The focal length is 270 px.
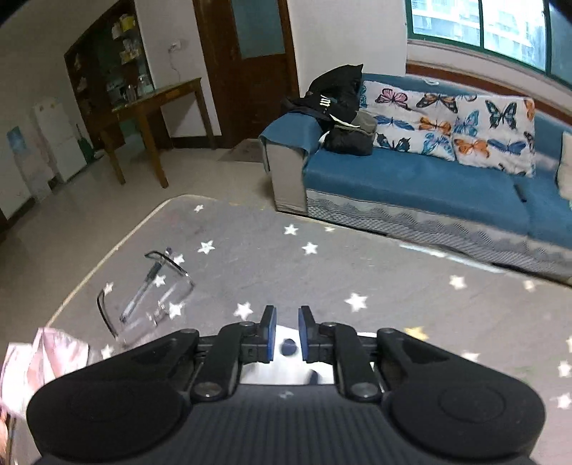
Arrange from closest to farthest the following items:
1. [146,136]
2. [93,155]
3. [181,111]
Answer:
[146,136] < [181,111] < [93,155]

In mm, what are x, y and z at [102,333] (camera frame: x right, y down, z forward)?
(-267, 125, 305)

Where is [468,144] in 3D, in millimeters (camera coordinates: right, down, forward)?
(1019, -576, 1142)

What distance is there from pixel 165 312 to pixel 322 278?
0.705 ft

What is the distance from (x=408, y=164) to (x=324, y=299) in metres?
1.09

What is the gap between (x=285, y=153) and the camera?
1.18 meters

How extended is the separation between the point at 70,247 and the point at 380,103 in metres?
2.52

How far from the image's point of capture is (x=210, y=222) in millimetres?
456

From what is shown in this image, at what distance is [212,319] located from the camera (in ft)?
1.02

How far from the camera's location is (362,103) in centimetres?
138.5

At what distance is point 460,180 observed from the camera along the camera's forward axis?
1022 millimetres

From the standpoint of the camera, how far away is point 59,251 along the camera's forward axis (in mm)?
1663

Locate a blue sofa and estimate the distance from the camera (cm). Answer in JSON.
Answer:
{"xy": [411, 179], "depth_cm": 104.4}

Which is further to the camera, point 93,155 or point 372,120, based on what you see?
point 93,155

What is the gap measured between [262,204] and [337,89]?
2.845 feet

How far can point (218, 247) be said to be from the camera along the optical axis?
40.5 cm

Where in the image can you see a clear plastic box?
(143, 293)

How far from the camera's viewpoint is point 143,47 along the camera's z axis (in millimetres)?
1913

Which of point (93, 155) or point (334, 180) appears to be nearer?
point (334, 180)
